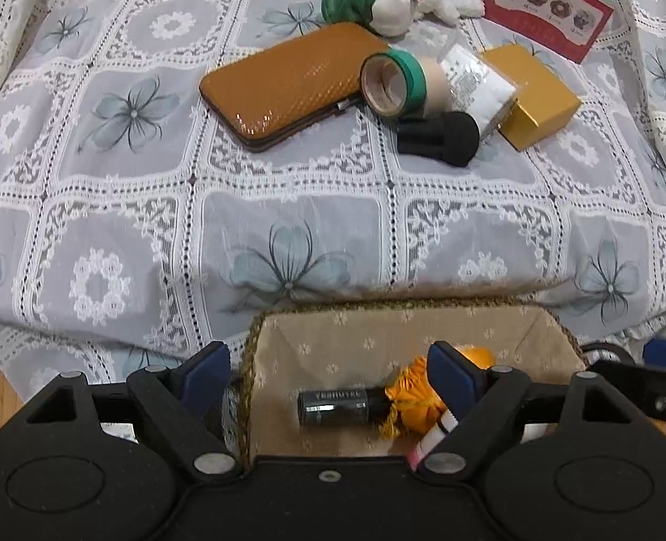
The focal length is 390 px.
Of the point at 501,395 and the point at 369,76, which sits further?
the point at 369,76

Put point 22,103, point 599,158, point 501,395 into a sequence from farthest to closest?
point 599,158, point 22,103, point 501,395

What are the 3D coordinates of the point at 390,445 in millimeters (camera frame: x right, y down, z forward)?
(44, 134, 273)

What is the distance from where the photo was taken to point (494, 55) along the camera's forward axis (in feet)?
0.890

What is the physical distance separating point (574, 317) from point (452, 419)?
14.1 centimetres

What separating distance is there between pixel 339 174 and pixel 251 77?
0.098 meters

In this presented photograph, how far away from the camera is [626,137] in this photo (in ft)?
0.948

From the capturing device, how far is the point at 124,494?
48 millimetres

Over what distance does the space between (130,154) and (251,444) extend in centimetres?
19.9

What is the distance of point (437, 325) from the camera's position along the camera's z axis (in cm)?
27.1

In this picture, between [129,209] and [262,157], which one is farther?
[262,157]

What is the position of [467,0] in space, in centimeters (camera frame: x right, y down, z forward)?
(14.5, -28.9, 32.7)

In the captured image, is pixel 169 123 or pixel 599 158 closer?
pixel 169 123

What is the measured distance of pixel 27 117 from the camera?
228 mm

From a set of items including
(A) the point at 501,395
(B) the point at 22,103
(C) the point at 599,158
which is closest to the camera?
(A) the point at 501,395

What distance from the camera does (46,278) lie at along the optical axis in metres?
0.202

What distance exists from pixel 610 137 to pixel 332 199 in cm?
29.0

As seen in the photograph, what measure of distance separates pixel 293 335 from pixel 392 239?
0.302ft

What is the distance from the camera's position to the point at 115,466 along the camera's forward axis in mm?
54

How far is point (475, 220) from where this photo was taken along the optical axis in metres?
0.237

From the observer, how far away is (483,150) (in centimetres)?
26.6

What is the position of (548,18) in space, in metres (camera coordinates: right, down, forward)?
(0.239, -0.276, 0.314)

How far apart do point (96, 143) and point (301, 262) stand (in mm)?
173
